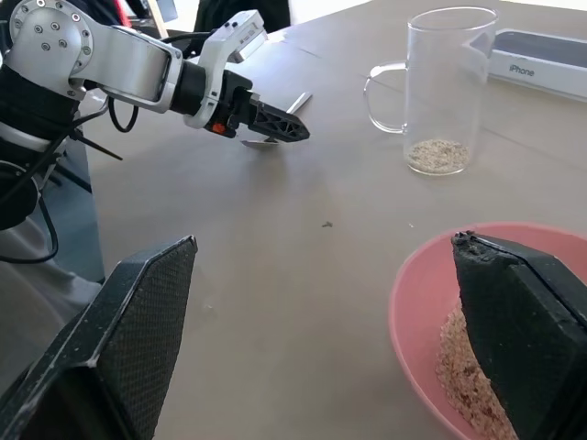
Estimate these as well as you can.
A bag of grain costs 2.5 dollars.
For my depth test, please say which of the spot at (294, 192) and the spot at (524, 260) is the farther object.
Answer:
the spot at (294, 192)
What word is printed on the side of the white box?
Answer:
The side of the box is marked "iPhone".
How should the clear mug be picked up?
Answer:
Grip it gently by the handle or sides and keep it upright so the grains inside don't spill.
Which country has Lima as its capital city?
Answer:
Peru
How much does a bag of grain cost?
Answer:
A bag of grain costs 2.5 dollars.
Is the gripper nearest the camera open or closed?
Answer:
It is open.
